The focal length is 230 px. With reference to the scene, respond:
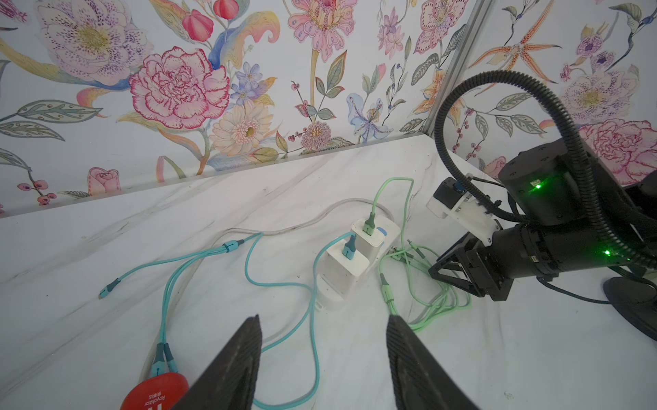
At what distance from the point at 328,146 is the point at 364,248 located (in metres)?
0.395

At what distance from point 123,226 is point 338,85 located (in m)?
0.507

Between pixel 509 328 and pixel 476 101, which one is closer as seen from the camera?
pixel 509 328

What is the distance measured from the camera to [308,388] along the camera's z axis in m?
0.259

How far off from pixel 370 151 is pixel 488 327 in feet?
1.488

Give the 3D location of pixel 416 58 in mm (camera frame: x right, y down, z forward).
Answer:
(254, -370, 644)

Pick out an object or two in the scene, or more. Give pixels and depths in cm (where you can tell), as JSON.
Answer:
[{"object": "table", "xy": [497, 355], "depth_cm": 31.3}, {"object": "teal cable", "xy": [231, 245]}]

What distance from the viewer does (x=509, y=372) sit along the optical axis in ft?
0.983

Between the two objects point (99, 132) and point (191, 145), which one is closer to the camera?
point (99, 132)

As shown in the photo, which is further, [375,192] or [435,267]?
[375,192]

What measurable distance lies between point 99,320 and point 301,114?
0.481m

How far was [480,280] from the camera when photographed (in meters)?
0.282

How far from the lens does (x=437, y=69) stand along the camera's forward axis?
71.6 centimetres

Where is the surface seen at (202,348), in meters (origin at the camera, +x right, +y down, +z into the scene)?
(-0.144, 0.165, 0.271)

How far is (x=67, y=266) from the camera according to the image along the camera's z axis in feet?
1.032

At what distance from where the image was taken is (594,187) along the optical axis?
0.177 metres

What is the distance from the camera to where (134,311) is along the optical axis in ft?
0.944

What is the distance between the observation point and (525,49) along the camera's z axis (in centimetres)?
59.2
